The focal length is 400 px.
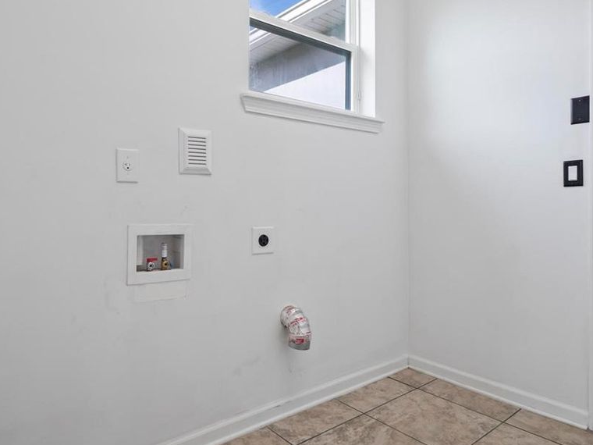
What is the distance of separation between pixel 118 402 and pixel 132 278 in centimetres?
43

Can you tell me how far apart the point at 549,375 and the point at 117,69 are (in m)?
2.22

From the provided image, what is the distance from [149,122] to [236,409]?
1.20 m

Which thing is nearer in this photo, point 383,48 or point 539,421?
point 539,421

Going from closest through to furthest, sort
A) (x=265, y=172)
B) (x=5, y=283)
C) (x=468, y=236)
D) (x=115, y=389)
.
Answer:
(x=5, y=283) → (x=115, y=389) → (x=265, y=172) → (x=468, y=236)

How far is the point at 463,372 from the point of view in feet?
7.30

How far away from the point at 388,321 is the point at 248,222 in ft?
3.71

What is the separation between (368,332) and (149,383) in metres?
1.23

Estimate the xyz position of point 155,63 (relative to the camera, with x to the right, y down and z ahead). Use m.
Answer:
(-0.51, -0.57, 1.42)

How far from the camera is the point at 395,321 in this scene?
2408mm

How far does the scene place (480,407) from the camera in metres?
1.99

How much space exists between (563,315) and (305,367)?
118 centimetres

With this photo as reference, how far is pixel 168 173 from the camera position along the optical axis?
1455mm

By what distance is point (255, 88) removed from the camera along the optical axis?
1.87 m

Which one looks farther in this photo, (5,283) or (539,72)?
(539,72)

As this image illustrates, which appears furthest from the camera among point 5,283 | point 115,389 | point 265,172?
point 265,172

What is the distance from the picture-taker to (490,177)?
6.93ft

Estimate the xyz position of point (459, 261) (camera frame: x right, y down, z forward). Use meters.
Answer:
(0.88, 0.21, 2.24)

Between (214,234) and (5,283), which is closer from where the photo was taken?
(5,283)

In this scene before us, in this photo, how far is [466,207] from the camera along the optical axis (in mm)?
2206

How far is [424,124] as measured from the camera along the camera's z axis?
94.1 inches

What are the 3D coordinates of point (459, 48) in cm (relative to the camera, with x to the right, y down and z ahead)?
(87, -94, 222)

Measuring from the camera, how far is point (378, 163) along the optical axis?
7.47 ft
